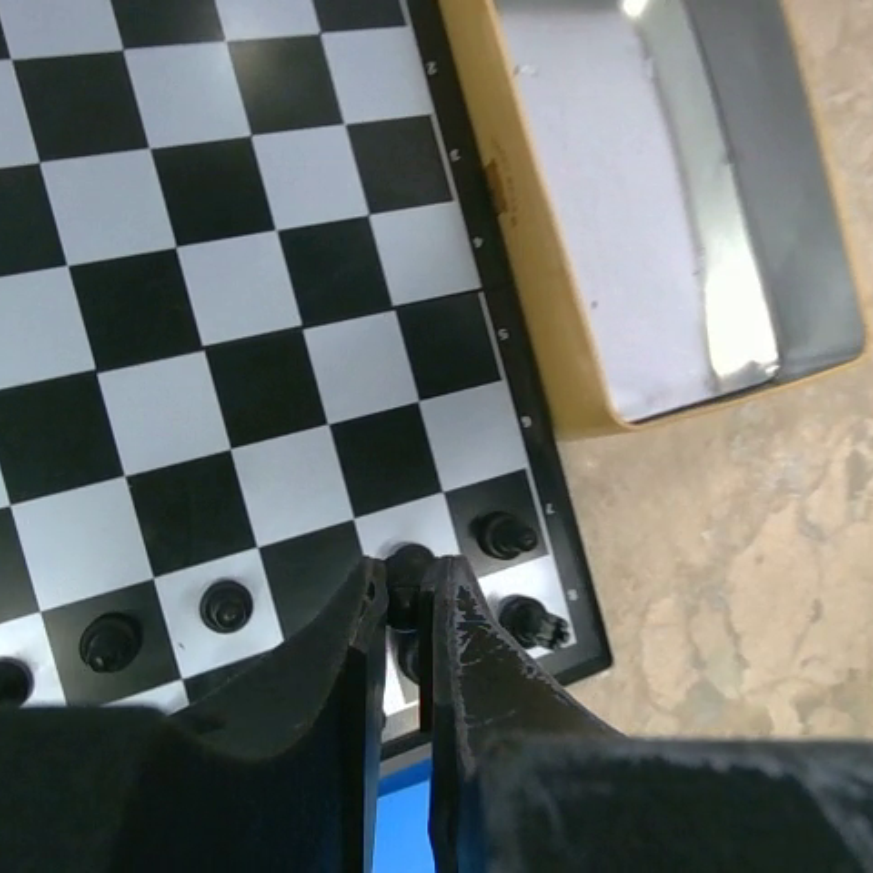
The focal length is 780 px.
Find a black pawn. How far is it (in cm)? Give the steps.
Pixel: (113, 635)
Edges: (80, 642), (140, 642)
Span in pixels = 140 − 80 = 60 px
True span ≈ 1.6 cm
Depth = focal length × true span / span in pixels = 780 × 1.6 / 60 = 20.8 cm
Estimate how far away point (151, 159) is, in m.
0.24
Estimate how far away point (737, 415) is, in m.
0.32
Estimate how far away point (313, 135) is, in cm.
25.5
